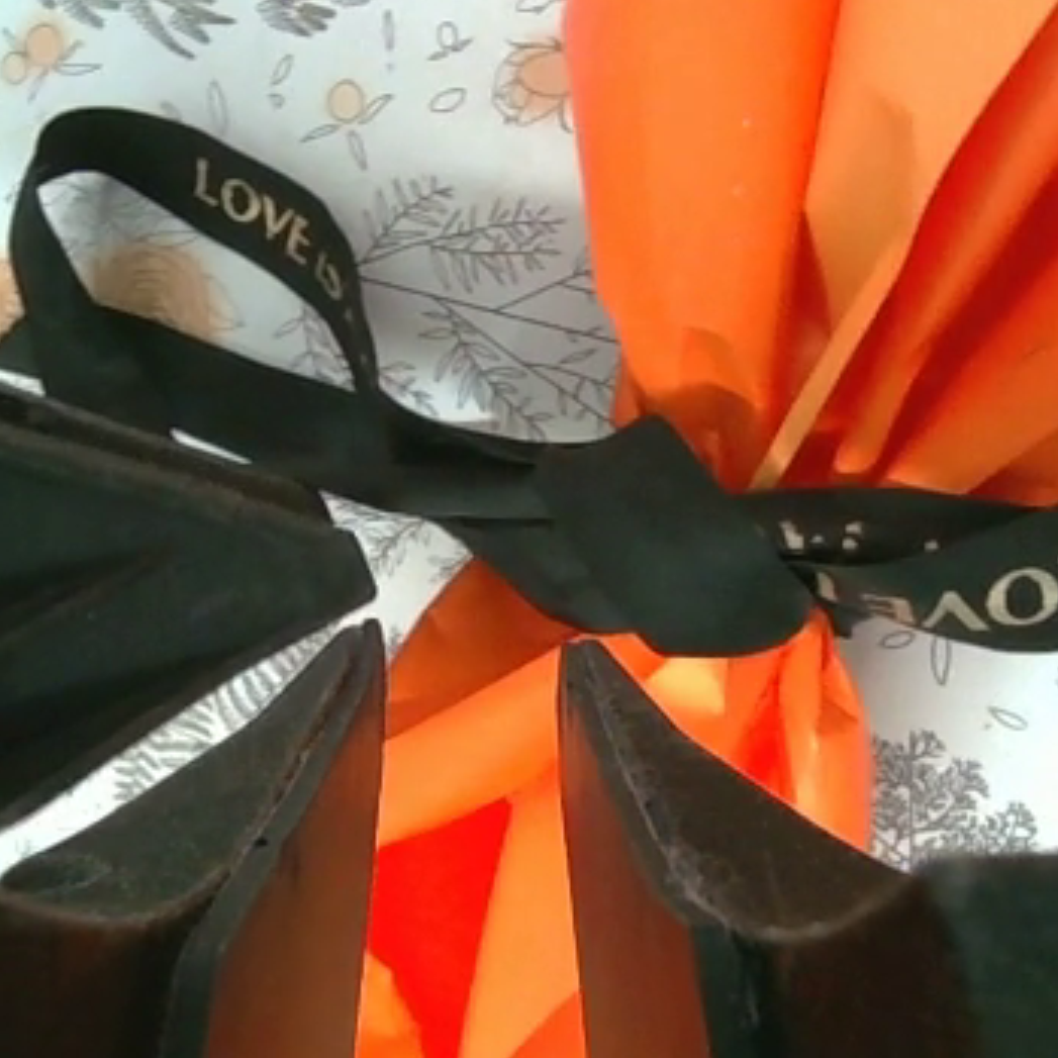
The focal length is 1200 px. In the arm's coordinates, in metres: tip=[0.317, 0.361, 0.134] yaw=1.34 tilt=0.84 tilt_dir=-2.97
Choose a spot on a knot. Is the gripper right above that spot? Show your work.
Knot: at (644, 544)
Going straight down, the gripper lands at: (592, 595)
Error right in the image ~ 0.009 m
Error up in the image ~ 0.009 m
Image right, in the arm's axes = (cos(yaw), sin(yaw)) = (cos(1.34), sin(1.34)) = (0.229, 0.973)
Image up, in the arm's axes = (-sin(yaw), cos(yaw)) = (-0.973, 0.229)
Move = error right * image right + error up * image up = 0.009 * (0.229, 0.973) + 0.009 * (-0.973, 0.229) = (-0.007, 0.011) m
Target = tip + move = (0.317, 0.361) + (-0.007, 0.011) = (0.310, 0.372) m
Distance to move = sqrt((-0.007)**2 + 0.011**2) = 0.013 m
Lined up (within 0.02 m)? 0.013 < 0.02, so yes
